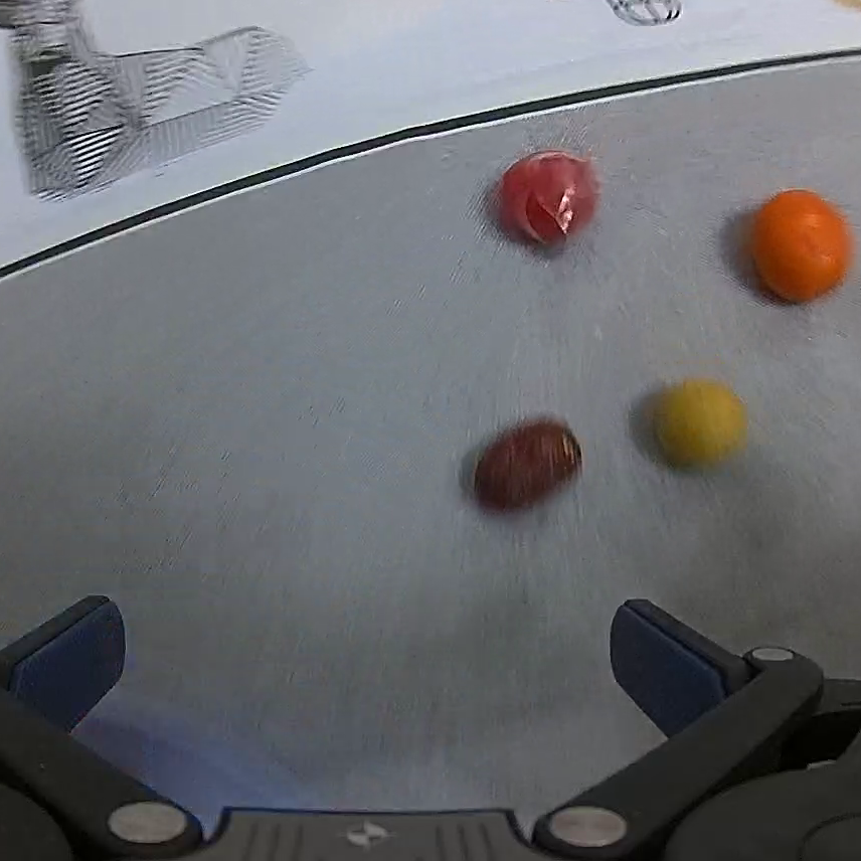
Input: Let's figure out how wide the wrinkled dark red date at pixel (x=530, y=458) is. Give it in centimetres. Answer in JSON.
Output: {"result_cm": 2.2}
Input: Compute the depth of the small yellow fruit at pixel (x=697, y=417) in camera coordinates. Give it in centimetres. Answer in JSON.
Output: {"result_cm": 19.9}
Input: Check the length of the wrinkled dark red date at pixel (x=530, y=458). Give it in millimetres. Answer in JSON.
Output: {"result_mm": 33}
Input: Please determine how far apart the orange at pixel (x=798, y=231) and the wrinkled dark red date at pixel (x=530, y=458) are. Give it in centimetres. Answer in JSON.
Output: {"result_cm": 11.5}
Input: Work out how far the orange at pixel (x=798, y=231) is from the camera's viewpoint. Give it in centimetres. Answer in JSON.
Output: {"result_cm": 20.5}
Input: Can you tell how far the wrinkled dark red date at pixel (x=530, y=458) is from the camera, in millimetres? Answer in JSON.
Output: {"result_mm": 205}
